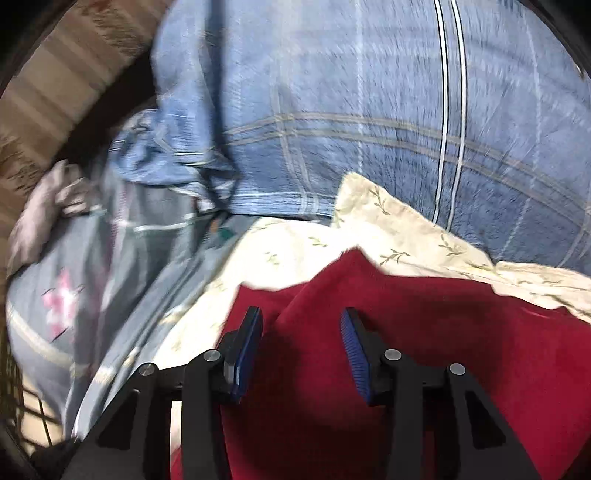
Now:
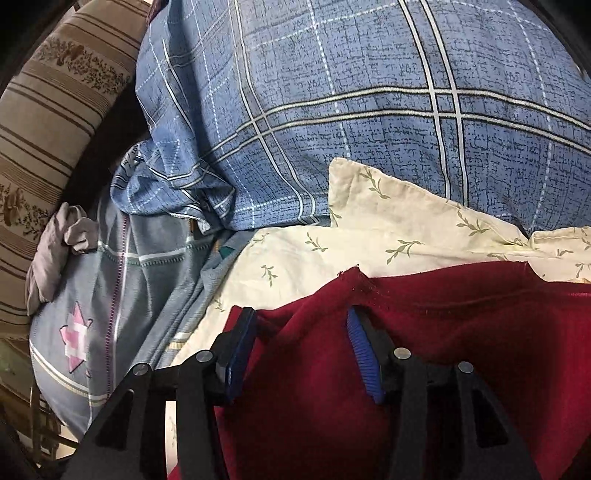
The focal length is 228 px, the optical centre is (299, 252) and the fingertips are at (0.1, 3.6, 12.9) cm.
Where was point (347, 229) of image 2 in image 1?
[347, 232]
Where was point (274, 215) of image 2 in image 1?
[276, 206]
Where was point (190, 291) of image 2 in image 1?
[187, 266]
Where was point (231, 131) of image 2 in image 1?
[251, 121]
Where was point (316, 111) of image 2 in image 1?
[341, 127]
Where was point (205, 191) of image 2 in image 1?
[211, 171]
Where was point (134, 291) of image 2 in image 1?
[127, 260]
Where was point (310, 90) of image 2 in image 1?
[341, 107]
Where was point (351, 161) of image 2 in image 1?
[364, 178]
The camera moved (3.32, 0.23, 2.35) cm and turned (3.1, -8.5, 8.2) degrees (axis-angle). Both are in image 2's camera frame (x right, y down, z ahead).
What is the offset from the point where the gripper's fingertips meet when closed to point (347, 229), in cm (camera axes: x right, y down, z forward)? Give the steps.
Match in image 1: (347, 232)
Lens distortion: small
With the camera's turn undone = (347, 232) rotated by (-3.1, 8.5, -8.2) degrees = (381, 234)
Shift in x = 381 − 347 = 34 px
Pixels from centre = 381 − 299 = 82 px
Depth = (focal length × move right − pixels from centre × move ahead) / shift = (228 × 3.32 − 82 × 2.35) / 34 = (756.96 − 192.7) / 34 = 564.26 / 34 = 16.6 cm
Right of the camera = (x − centre x) × depth / focal length = (347 − 299) × 16.6 / 228 = 3.5 cm
Down from the camera = (y − centre y) × depth / focal length = (229 − 252) × 16.6 / 228 = -1.7 cm
From the fingertips = (right, down, depth) − fingertips = (3.5, -1.7, 16.6) − (0.1, 3.6, 12.9) = (3.4, -5.3, 3.7) cm
Between the fingers? no
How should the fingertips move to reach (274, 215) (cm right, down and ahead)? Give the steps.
Match in image 1: (276, 206)
Lens distortion: small
With the camera's turn undone = (276, 206) rotated by (-3.1, 8.5, -8.2) degrees = (305, 220)
Shift in x = 305 − 274 = 31 px
Pixels from centre = 305 − 299 = 6 px
Depth = (focal length × move right − pixels from centre × move ahead) / shift = (228 × 3.32 − 6 × 2.35) / 31 = (756.96 − 14.1) / 31 = 742.86 / 31 = 24.0 cm
Right of the camera = (x − centre x) × depth / focal length = (274 − 299) × 24.0 / 228 = -2.6 cm
Down from the camera = (y − centre y) × depth / focal length = (215 − 252) × 24.0 / 228 = -3.9 cm
From the fingertips = (right, down, depth) − fingertips = (-2.6, -3.9, 24.0) − (0.1, 3.6, 12.9) = (-2.7, -7.5, 11.1) cm
Between the fingers? no
